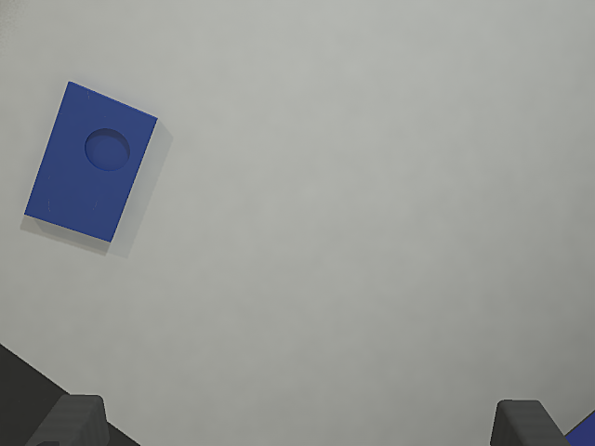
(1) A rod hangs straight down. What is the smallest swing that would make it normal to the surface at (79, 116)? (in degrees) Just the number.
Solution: 0
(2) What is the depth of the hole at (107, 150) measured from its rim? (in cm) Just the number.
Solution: 0.5
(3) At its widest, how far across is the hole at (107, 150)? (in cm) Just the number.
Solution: 3.6
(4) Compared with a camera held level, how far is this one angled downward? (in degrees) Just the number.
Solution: 70
